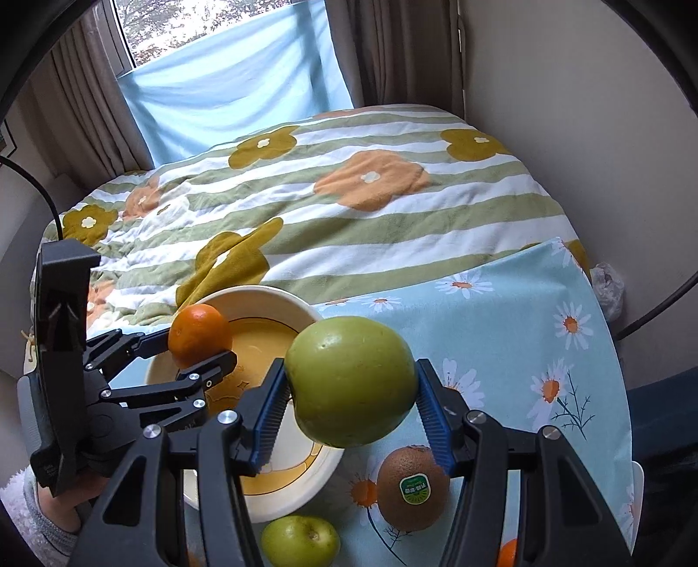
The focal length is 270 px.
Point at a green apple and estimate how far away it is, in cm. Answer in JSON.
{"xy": [351, 384], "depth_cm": 9.0}
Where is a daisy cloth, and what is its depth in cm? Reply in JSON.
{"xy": [515, 305], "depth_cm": 22.2}
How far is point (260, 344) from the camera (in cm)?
23.1
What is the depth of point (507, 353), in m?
0.201
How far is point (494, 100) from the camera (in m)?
0.730
